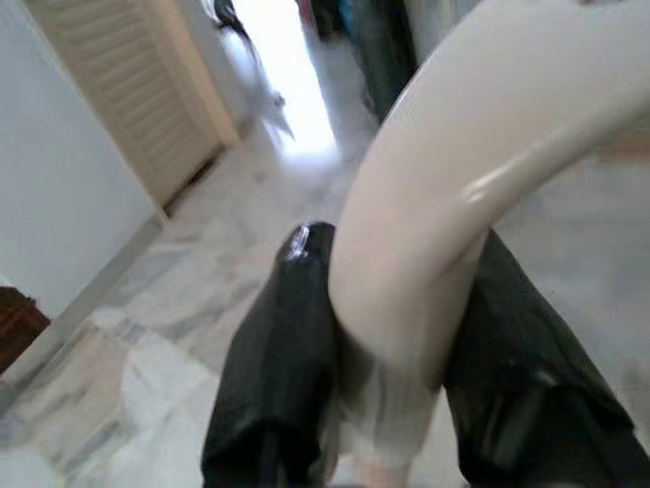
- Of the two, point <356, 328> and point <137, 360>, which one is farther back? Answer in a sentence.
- When point <356, 328> and point <137, 360> are compared by camera distance, the farther is point <137, 360>.
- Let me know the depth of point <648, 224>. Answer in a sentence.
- The distance between the camera and point <648, 224> comes out to 955 millimetres.
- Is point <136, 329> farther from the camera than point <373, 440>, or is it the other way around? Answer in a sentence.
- As for point <136, 329> and point <373, 440>, the farther away is point <136, 329>.
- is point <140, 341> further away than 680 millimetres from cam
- Yep.
